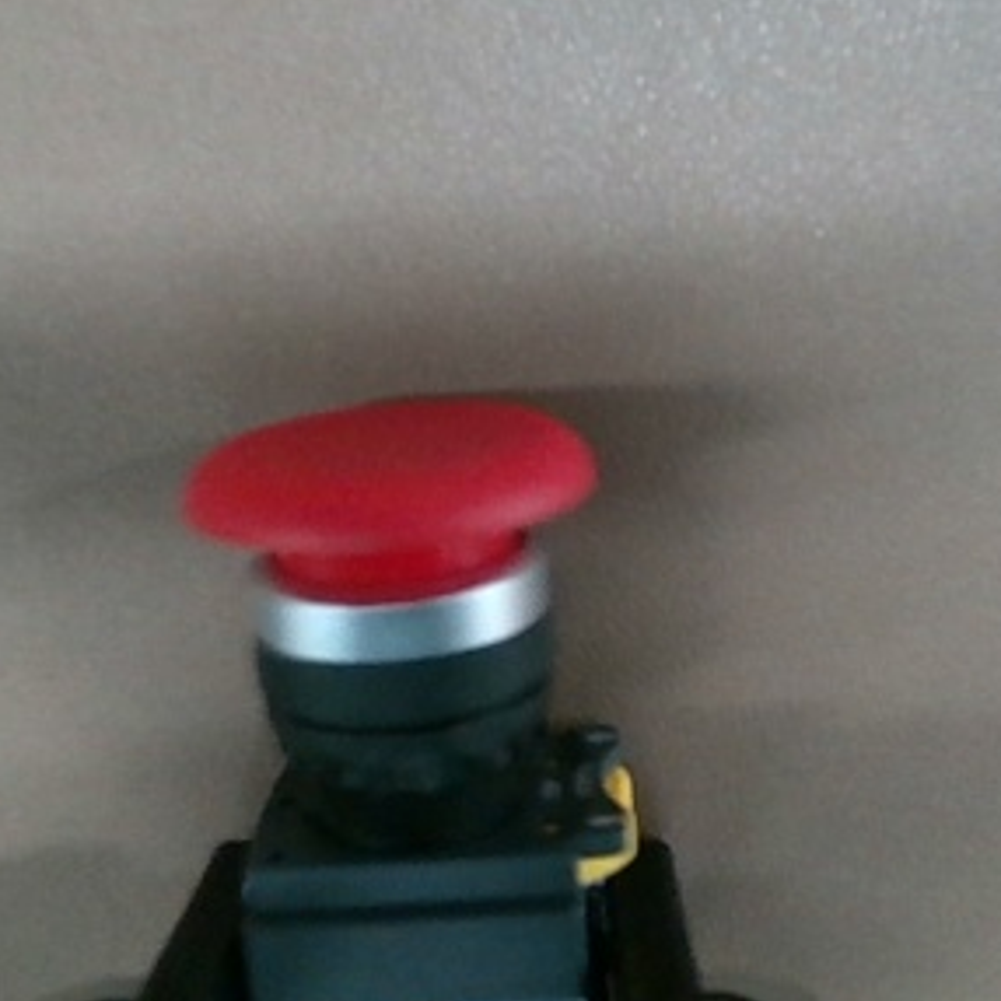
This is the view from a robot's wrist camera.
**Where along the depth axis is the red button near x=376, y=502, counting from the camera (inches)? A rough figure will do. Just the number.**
5

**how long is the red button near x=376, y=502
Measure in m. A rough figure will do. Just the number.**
0.04

